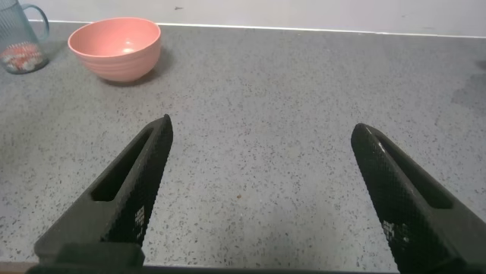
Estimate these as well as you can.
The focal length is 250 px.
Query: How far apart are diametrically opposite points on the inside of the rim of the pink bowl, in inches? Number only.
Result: 5
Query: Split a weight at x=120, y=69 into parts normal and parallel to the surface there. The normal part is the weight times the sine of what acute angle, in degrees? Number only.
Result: 18
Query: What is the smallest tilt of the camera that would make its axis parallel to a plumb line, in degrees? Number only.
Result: 43
